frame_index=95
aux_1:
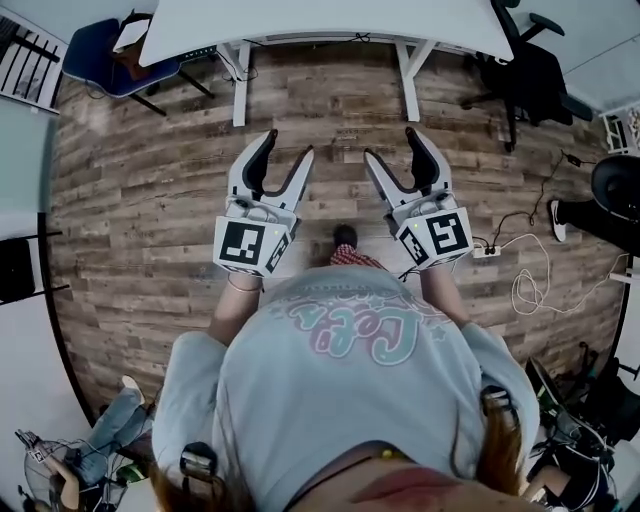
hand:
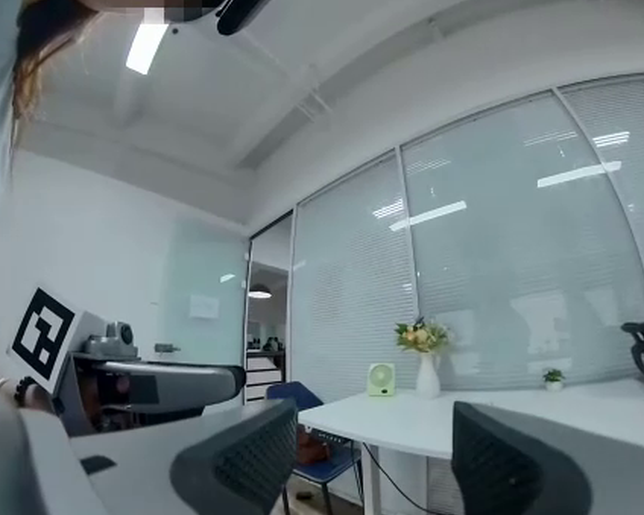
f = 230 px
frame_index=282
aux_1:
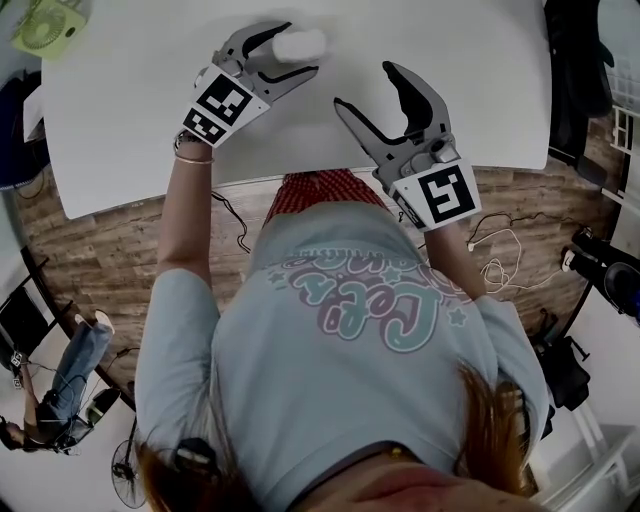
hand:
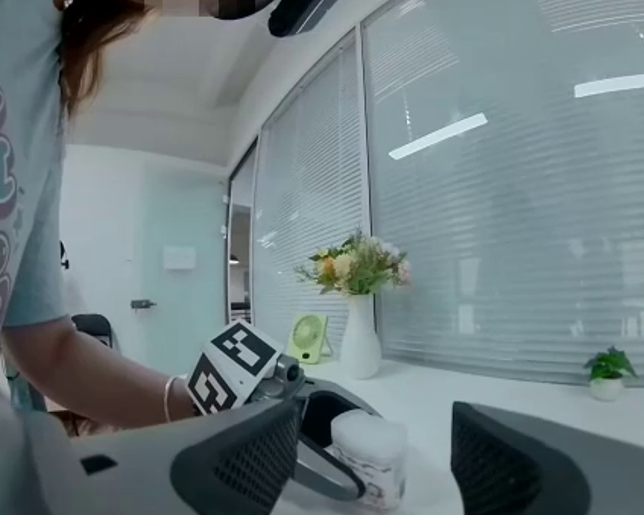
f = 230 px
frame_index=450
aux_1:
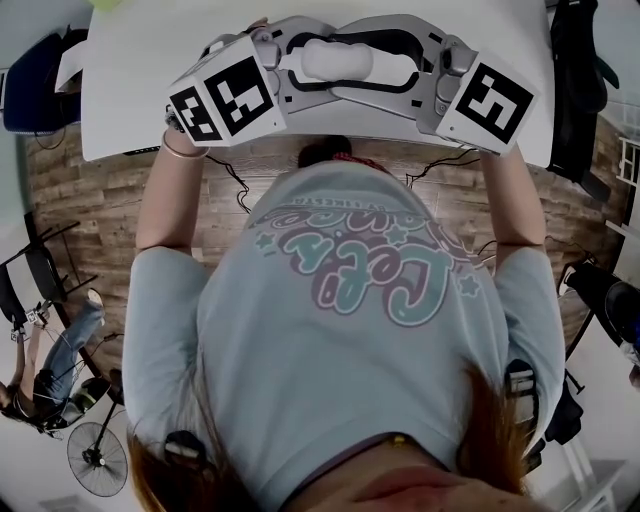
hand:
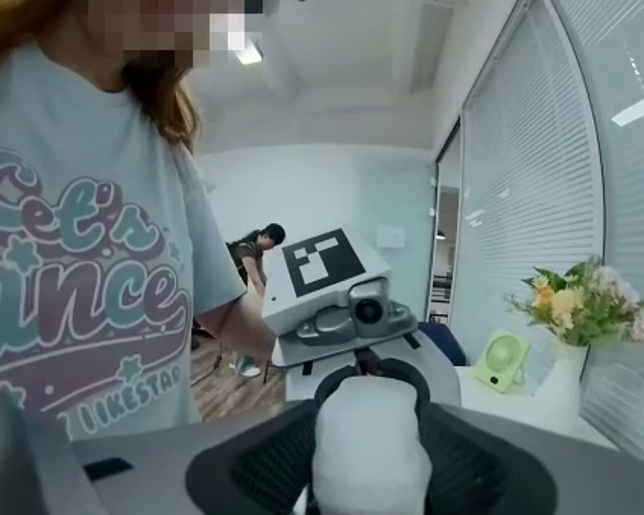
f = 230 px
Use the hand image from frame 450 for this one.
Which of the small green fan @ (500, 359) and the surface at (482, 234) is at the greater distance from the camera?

surface at (482, 234)

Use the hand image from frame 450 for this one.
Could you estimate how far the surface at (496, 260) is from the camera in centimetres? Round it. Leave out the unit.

82

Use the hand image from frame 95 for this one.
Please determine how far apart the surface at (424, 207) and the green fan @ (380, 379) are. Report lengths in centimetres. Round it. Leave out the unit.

96

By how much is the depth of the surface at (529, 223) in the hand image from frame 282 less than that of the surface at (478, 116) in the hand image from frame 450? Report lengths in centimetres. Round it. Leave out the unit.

72

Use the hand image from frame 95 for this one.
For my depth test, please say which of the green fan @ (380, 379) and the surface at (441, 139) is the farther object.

surface at (441, 139)

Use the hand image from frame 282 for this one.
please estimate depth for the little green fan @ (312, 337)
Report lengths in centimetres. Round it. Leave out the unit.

67

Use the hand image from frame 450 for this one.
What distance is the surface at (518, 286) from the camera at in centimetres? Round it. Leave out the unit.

63

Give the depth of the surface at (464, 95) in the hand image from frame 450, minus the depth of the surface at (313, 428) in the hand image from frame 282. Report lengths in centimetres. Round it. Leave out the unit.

104

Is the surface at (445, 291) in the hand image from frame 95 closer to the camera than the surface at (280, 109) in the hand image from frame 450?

yes

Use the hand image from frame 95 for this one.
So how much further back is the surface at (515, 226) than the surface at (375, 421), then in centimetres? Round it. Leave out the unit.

26

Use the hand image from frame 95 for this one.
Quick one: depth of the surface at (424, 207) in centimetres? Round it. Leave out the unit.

122

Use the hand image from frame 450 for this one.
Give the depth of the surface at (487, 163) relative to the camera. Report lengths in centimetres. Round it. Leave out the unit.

98

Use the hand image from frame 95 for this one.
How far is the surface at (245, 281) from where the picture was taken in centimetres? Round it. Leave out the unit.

258

